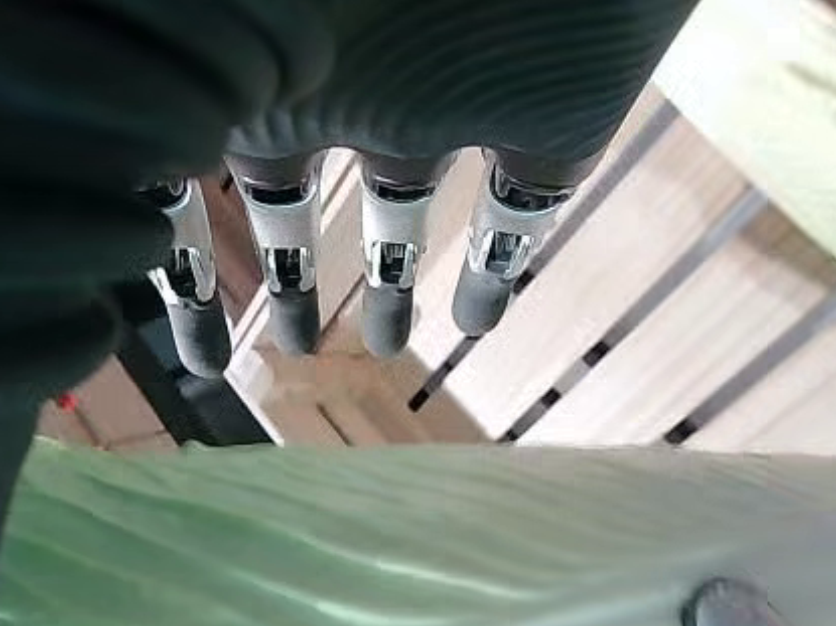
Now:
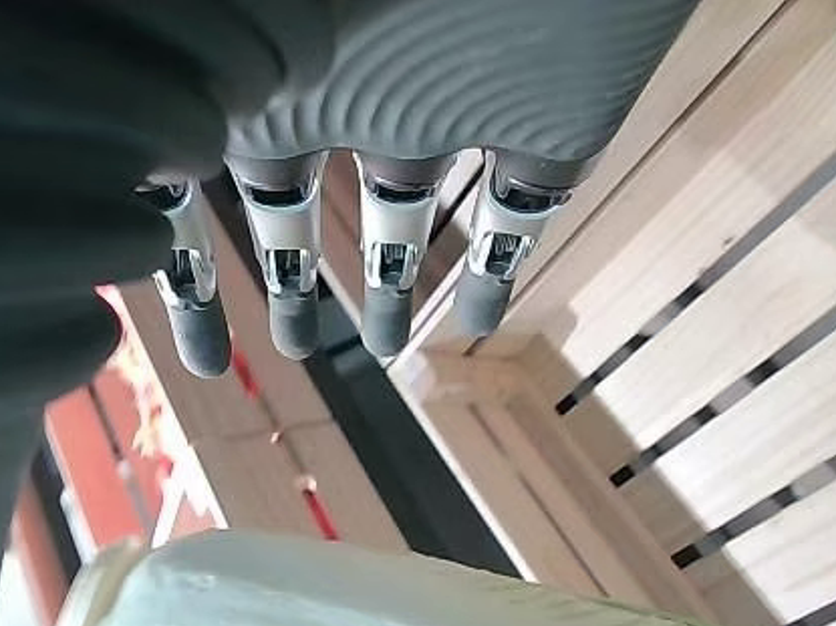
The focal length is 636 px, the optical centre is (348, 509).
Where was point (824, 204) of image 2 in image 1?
[637, 182]
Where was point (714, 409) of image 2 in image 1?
[557, 391]
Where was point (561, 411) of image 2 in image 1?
[413, 407]
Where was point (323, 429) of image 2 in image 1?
[152, 441]
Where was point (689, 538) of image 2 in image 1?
hidden
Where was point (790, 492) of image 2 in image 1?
hidden
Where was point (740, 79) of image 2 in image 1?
hidden
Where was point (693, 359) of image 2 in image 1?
[533, 344]
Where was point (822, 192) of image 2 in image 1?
[634, 170]
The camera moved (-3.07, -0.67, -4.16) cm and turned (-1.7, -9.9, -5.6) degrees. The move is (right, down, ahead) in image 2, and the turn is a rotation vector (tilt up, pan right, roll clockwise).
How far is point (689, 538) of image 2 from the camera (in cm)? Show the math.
Same point in image 1: hidden, so can't triangulate
Depth ≈ 52.4 cm
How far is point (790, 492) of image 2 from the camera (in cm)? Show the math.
Same point in image 1: hidden, so can't triangulate
Depth ≈ 47.0 cm
